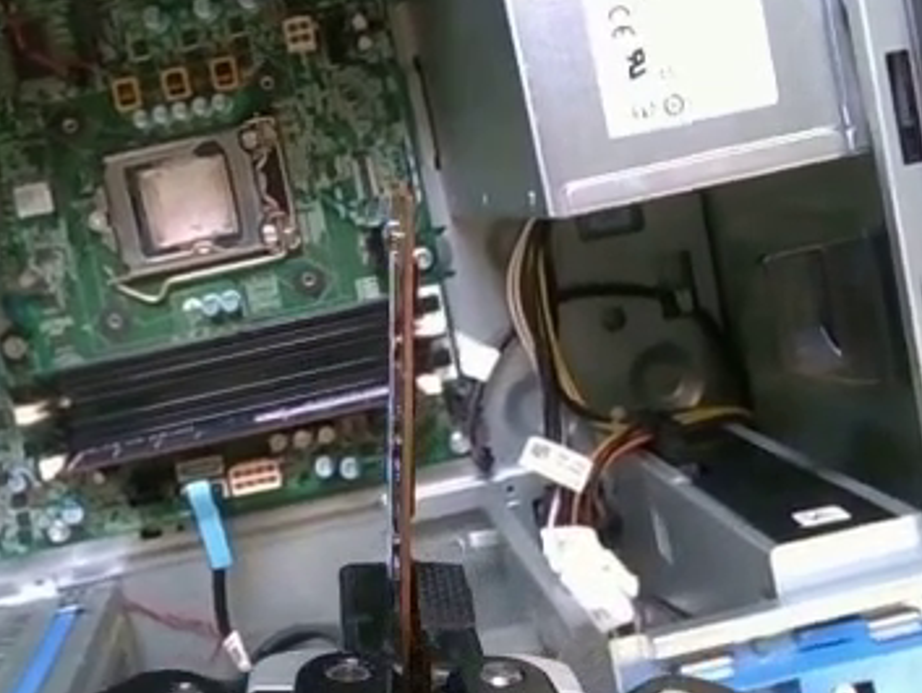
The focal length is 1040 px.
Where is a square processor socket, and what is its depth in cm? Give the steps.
Location: (202, 202)
Opposite edges: (109, 216), (287, 183)
Size in the image = sqrt((287 - 109)^2 + (216 - 183)^2) = 181 px
True size ≈ 6.7 cm
Distance = focal length * true size / size in the image = 1040 * 6.7 / 181 = 38.5 cm
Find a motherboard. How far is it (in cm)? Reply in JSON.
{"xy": [82, 168], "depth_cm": 38.8}
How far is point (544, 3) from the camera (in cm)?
24.6
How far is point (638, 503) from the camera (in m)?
0.364
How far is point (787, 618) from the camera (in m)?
0.251
